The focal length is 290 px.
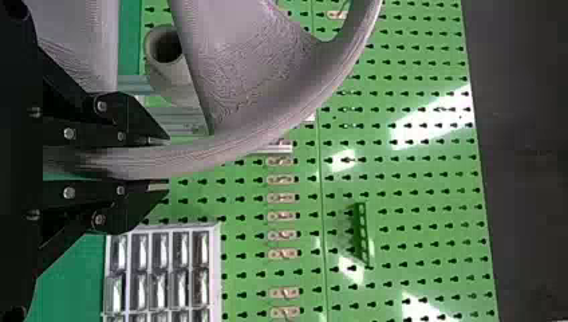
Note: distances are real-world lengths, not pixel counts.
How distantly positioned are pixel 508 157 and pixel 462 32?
0.49 m

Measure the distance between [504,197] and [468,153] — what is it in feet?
1.16

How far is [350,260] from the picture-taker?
74.0 cm

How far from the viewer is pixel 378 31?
0.85m

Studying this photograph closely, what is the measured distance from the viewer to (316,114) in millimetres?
795

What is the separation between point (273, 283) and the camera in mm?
713

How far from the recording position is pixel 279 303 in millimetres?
709

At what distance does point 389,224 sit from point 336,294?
22.5 centimetres

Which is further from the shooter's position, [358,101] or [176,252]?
[358,101]

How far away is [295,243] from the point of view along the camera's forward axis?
2.392 ft

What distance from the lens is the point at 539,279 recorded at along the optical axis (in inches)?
38.94

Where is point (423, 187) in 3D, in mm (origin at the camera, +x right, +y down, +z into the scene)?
(381, 64, 791)

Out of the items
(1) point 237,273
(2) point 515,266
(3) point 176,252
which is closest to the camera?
(3) point 176,252

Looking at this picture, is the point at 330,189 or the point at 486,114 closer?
the point at 330,189

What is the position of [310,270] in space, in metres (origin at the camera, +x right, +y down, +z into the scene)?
(0.063, 0.268, 0.725)

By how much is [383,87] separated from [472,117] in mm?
279

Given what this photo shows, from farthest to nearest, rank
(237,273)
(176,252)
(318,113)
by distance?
(318,113) > (237,273) > (176,252)

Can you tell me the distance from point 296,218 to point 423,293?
0.39 m

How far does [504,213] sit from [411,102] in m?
0.57

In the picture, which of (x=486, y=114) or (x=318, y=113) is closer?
(x=318, y=113)

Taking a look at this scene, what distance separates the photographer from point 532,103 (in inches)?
42.60

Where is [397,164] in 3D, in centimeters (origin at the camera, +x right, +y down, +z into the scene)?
(30.7, 0.2, 79.3)

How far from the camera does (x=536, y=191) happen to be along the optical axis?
1038 millimetres
